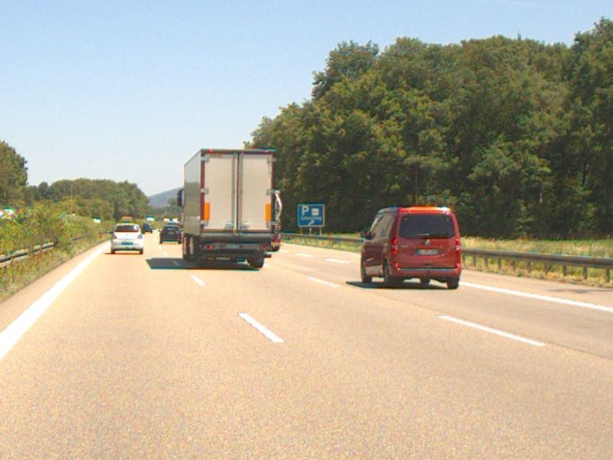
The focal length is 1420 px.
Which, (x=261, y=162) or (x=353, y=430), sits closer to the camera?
(x=353, y=430)

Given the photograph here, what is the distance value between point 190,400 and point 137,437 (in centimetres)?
218

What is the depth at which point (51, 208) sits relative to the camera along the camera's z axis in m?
61.6

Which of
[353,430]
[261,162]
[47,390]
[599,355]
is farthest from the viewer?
[261,162]

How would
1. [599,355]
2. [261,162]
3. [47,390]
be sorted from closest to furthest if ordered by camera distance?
[47,390] → [599,355] → [261,162]

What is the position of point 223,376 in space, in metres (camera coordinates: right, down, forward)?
(-0.84, 1.41, 14.37)

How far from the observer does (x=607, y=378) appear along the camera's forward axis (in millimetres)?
14808

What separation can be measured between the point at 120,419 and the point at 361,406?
221 centimetres

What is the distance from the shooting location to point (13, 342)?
58.7ft

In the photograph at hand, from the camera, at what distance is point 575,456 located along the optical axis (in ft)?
32.1

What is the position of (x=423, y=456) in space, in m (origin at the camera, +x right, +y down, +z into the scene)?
(0.77, 1.43, 9.60)

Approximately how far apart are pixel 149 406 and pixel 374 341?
7.48 meters

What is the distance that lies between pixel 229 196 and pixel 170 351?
31.4 metres

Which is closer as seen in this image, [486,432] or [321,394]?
[486,432]

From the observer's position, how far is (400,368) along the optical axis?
1549 cm

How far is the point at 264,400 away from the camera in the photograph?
12.4m

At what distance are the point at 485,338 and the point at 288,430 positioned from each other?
957 cm

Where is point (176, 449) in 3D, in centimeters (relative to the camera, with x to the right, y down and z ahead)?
(-88, 141, 955)

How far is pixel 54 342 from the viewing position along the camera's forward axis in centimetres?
1805

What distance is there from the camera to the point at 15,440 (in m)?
9.88

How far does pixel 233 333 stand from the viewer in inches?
782

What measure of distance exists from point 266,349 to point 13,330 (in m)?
4.18

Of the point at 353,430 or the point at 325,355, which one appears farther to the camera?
the point at 325,355
